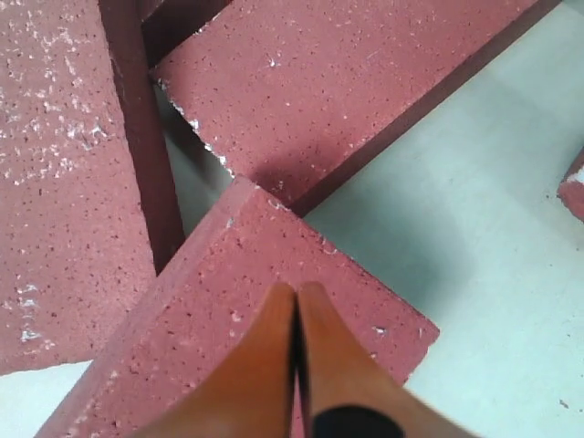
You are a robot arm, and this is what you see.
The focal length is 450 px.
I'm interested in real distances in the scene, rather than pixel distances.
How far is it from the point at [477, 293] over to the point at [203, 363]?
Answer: About 17.0 cm
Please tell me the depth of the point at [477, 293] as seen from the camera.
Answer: About 26.4 cm
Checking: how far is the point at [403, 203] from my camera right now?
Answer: About 27.8 cm
